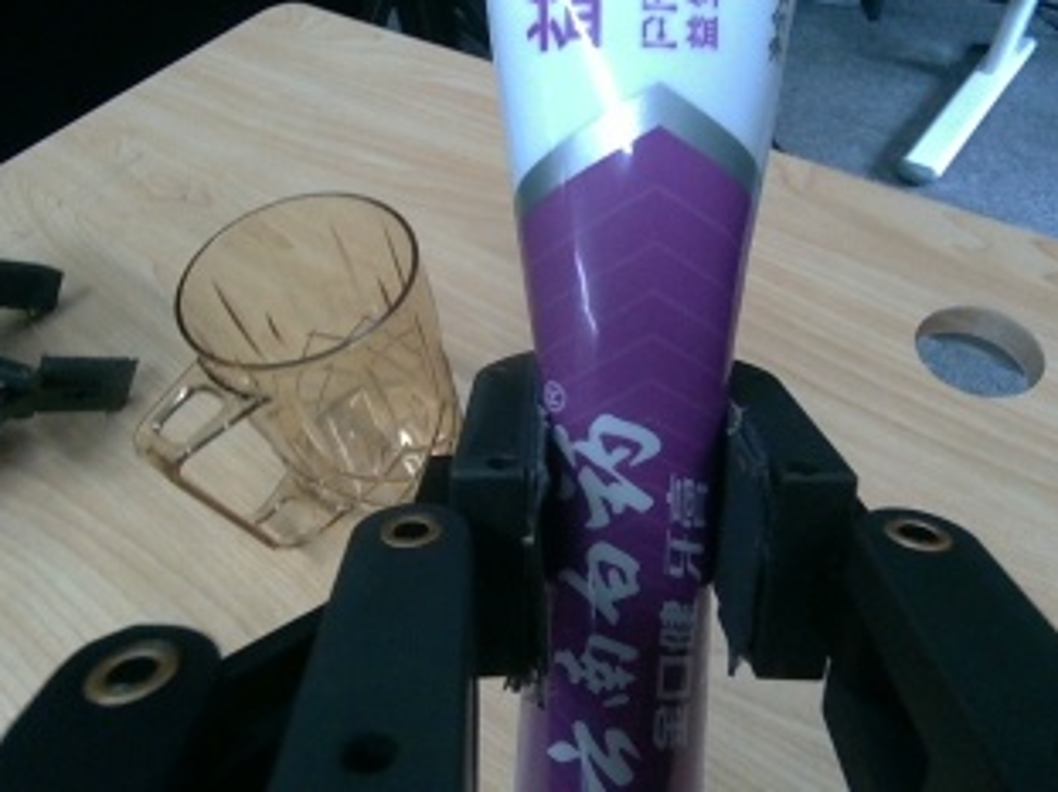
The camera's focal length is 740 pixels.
camera proximity the toothpaste tube seen at (641, 59) vs the cup seen at (304, 294) = the toothpaste tube
Distance (the cup seen at (304, 294), the toothpaste tube seen at (641, 59)) = 0.235 metres
estimated width of the cup seen at (304, 294) = 0.091 metres
